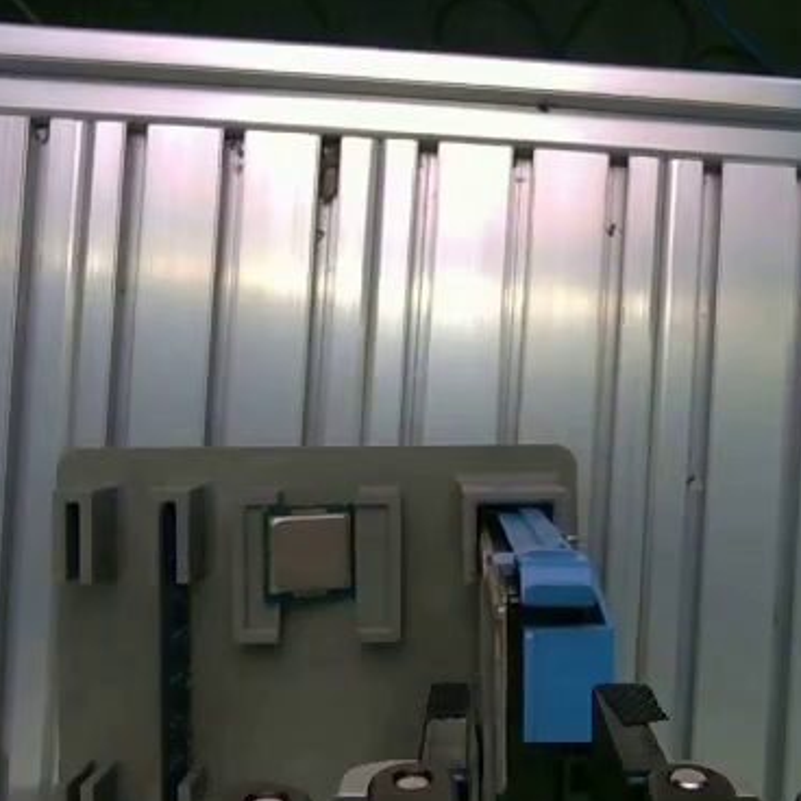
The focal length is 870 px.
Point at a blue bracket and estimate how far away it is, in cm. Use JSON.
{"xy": [567, 627], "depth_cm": 19.6}
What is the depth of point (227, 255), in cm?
35.8
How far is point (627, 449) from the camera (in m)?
0.359
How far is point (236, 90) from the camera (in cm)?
35.6
